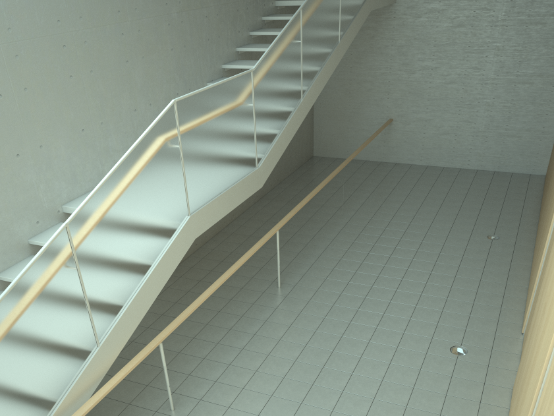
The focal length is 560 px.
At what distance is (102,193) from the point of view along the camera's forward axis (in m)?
4.31

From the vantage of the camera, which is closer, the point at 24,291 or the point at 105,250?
the point at 24,291

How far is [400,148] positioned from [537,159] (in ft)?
8.48

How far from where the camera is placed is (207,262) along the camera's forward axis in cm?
830

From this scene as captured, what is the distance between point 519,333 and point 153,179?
4362 mm

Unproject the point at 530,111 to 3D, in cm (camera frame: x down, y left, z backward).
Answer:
(-166, -460, -1114)

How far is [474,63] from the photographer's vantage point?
1130 cm

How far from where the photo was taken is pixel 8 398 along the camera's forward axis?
11.5 feet

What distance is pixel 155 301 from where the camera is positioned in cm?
727

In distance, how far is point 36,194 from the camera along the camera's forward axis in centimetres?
574

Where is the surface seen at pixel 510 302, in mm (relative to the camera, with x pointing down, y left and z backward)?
(1153, -2899, -6944)

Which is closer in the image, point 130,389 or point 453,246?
point 130,389

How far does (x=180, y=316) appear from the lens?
17.2 feet

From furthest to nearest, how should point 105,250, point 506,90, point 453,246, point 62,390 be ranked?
point 506,90
point 453,246
point 105,250
point 62,390

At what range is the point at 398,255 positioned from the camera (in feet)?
27.3

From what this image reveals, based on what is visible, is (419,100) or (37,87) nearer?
(37,87)

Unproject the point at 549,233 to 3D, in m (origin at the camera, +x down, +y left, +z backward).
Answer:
(0.27, -2.75, -5.87)

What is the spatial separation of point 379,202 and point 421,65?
296cm

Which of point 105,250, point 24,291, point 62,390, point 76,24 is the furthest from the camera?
point 76,24

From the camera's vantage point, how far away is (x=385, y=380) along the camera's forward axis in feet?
18.2

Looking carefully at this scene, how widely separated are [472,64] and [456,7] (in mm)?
971

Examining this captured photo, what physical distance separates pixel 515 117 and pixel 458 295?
209 inches

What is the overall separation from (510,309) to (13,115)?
19.0ft
